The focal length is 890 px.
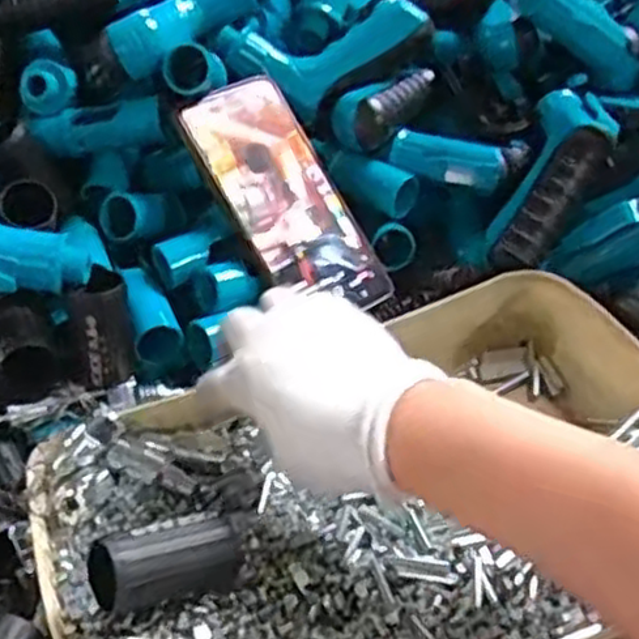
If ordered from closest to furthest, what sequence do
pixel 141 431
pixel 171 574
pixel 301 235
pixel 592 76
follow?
pixel 171 574 → pixel 141 431 → pixel 301 235 → pixel 592 76

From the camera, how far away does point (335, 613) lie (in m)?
0.40

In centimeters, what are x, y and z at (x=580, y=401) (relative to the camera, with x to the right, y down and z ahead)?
(15.4, 4.9, 53.5)

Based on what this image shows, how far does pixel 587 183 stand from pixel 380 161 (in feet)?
0.43

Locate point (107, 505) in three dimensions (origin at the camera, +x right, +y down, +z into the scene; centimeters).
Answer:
(-11.3, 9.9, 46.9)

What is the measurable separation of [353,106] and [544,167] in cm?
12.5

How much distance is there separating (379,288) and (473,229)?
3.36 inches

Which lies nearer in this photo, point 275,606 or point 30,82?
point 275,606

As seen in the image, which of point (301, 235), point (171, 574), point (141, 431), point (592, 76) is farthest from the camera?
point (592, 76)

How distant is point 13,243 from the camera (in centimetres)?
48.1

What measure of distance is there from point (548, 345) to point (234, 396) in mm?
242

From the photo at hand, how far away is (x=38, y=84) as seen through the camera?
0.56m

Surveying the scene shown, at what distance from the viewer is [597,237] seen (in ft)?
1.84

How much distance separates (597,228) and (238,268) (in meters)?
0.22

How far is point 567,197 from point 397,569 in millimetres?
261

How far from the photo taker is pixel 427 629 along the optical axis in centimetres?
38.5

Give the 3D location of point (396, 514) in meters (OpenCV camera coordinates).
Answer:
(0.038, 0.097, 0.443)

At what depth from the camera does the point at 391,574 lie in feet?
1.36

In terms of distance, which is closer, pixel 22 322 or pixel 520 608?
pixel 520 608

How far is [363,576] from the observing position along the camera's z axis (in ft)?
1.36

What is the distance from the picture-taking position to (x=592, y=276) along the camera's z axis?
1.847ft

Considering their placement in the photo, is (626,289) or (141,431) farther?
(626,289)

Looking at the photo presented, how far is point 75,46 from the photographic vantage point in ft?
2.05
